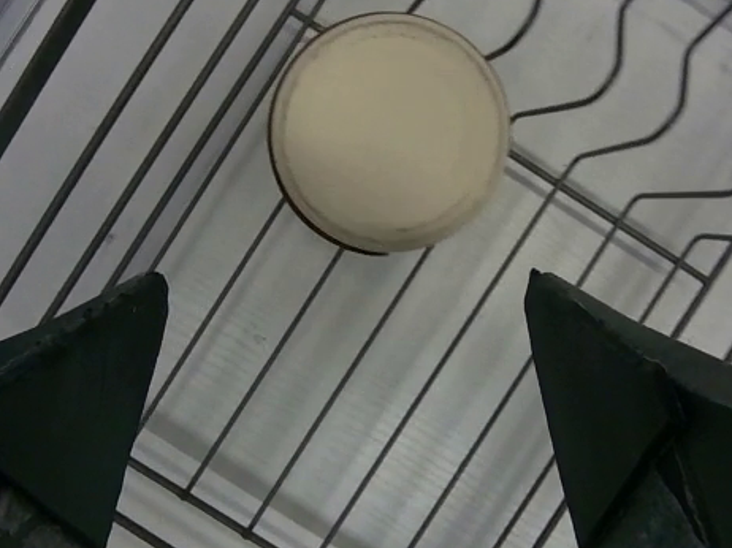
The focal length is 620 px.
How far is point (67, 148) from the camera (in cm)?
26.8
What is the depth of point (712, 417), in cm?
6.5
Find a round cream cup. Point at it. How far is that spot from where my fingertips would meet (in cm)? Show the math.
Where the fingertips would meet: at (340, 320), depth ≈ 14.8 cm
Round cream cup: at (387, 132), depth ≈ 16.4 cm
Forward = object depth − fingertip depth = 16.4 − 14.8 = 1.6 cm
Right of the fingertips ≈ 1.2 cm
Down from the fingertips ≈ -4.7 cm
Distance = √(forward² + right² + down²) = √(1.6² + 1.2² + (-4.7)²) = 5.1 cm
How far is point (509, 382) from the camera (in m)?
0.271
